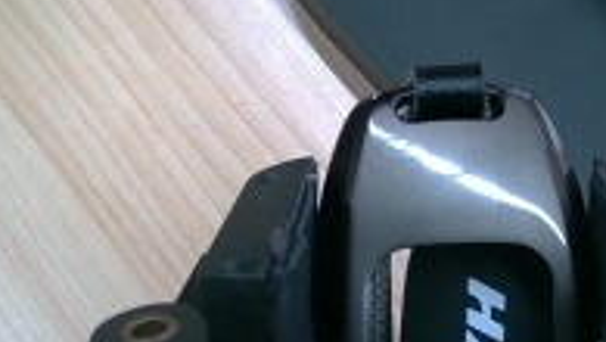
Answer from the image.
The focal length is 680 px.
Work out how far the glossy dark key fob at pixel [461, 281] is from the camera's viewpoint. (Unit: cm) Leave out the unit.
8.8
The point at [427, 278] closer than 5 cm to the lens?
No.
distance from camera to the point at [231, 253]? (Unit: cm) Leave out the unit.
7.9
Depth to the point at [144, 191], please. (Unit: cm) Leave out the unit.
25.4
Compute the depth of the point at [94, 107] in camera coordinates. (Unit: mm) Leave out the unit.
266
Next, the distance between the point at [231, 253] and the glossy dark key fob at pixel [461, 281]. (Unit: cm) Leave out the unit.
3.1
